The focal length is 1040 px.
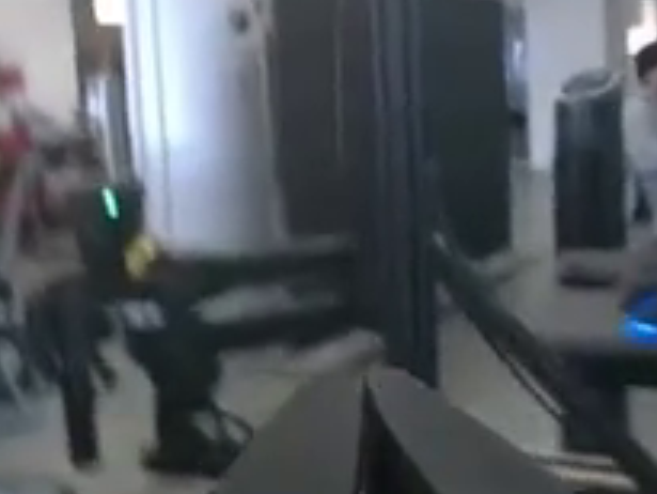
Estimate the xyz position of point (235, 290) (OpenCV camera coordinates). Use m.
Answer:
(-0.092, 0.042, 1.009)

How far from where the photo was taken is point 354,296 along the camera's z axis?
40.46 inches

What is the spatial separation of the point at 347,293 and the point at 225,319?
123 mm

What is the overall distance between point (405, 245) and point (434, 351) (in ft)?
0.312

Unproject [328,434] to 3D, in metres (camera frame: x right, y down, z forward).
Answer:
(0.000, 0.016, 0.087)

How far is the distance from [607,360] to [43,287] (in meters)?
0.619

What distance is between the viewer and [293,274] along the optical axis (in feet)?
3.322

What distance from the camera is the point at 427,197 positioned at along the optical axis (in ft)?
2.823

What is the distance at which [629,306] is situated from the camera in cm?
127.2

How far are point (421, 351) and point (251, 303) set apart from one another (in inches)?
8.37

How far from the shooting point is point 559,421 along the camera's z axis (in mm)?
994

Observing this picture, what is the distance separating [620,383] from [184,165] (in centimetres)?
299.0

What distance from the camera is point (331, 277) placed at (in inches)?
40.18

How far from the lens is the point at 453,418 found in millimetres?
92

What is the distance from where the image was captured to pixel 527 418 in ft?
3.330

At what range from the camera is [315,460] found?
81 millimetres

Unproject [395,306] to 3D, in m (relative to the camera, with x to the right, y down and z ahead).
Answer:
(0.055, 0.049, 0.874)
